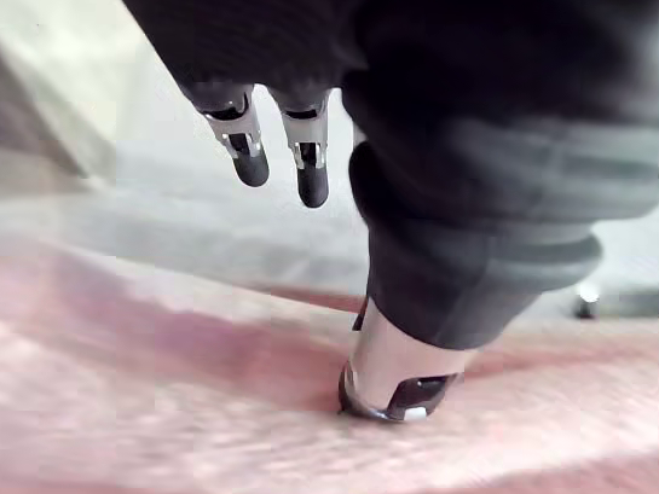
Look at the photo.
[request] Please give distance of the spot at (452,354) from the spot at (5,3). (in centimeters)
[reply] Approx. 20.6 cm
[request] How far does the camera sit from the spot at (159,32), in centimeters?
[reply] Approx. 8.1 cm
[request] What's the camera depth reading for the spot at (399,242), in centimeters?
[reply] Approx. 6.8 cm
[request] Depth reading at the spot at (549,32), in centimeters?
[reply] Approx. 4.2 cm
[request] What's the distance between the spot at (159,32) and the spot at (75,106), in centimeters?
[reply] Approx. 13.6 cm
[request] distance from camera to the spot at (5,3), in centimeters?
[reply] Approx. 14.9 cm
